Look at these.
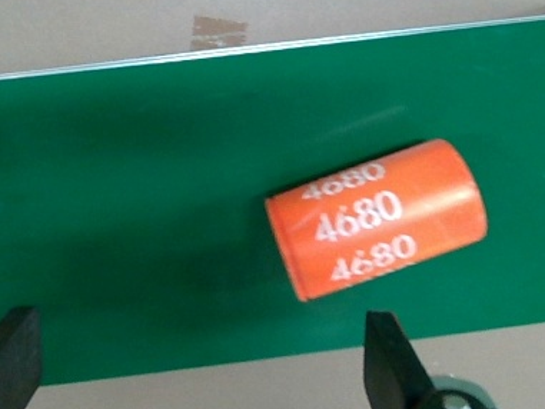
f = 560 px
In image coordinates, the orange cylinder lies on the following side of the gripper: right.
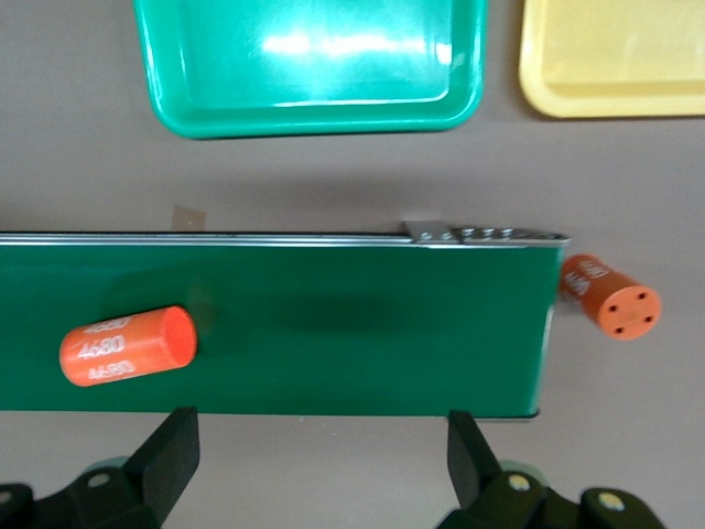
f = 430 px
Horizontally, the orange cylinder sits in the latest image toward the left.
